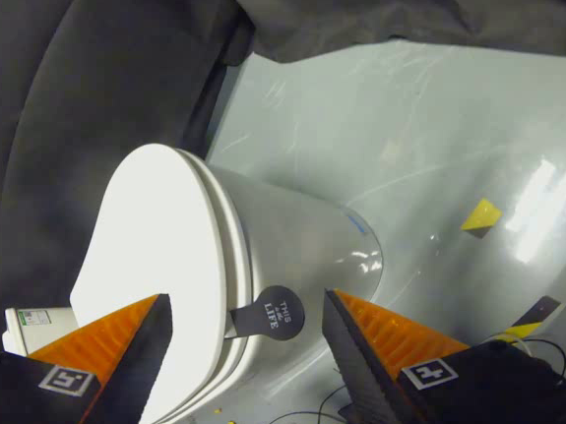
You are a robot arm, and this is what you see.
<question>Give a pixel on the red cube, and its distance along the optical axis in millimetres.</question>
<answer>No red cube in this image</answer>
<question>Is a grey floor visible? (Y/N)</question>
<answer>Y</answer>
